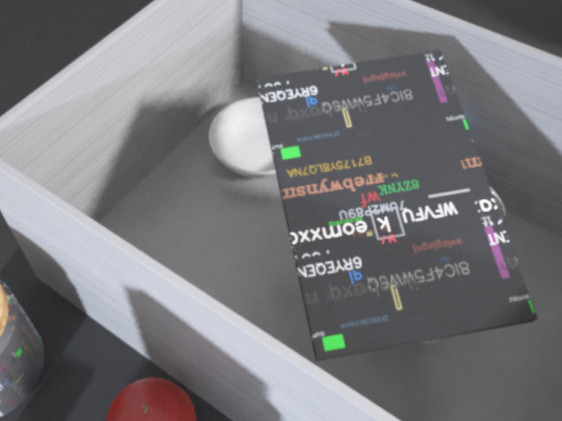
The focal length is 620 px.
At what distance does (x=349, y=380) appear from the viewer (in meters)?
0.48

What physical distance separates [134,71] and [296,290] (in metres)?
0.22

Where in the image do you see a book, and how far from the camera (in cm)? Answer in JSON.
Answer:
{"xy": [388, 207], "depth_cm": 41.0}

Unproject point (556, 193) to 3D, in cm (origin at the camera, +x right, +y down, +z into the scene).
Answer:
(23.0, -1.5, 53.2)

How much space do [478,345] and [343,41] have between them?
278mm

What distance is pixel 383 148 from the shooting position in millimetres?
426

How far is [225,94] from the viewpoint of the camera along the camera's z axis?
642 mm

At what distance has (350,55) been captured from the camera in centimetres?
55.3

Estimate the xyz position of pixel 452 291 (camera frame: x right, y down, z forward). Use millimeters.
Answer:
(105, 50, 391)

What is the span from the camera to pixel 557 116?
1.574 feet

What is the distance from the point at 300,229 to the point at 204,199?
191mm

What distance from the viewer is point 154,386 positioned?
418 mm

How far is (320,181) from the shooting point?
1.361ft

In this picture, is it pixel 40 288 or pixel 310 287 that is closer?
pixel 310 287

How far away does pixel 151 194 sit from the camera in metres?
0.57
